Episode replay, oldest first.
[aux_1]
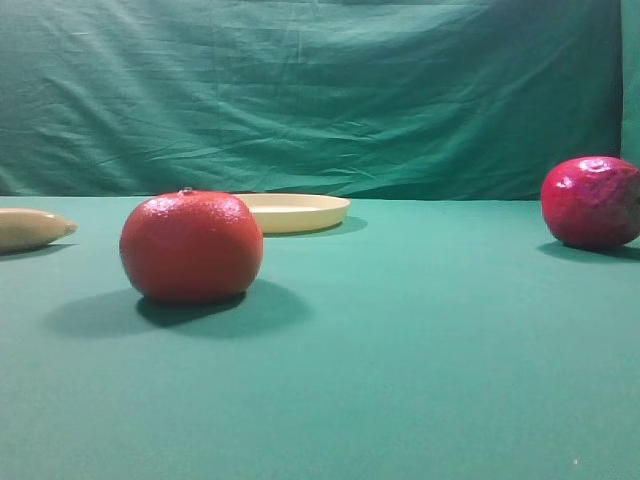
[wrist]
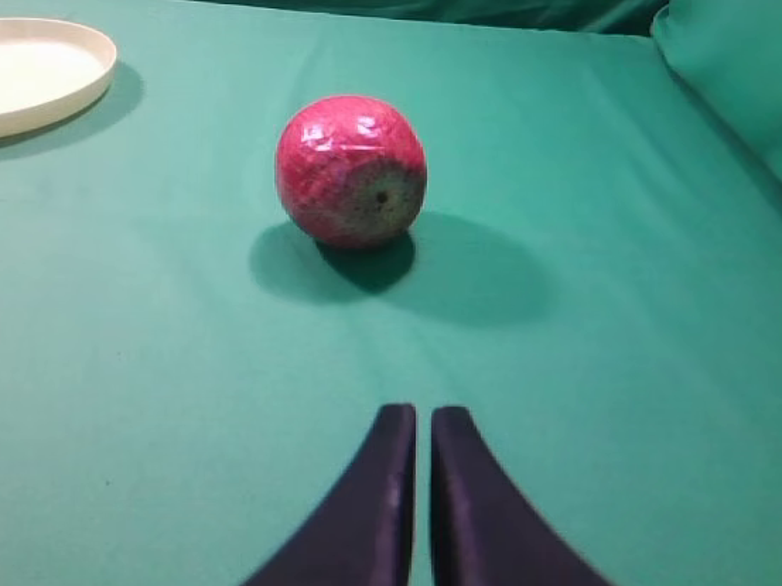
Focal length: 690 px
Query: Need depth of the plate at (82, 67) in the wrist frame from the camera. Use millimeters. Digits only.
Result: 496
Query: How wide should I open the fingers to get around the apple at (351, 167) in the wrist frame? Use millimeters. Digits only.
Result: 71
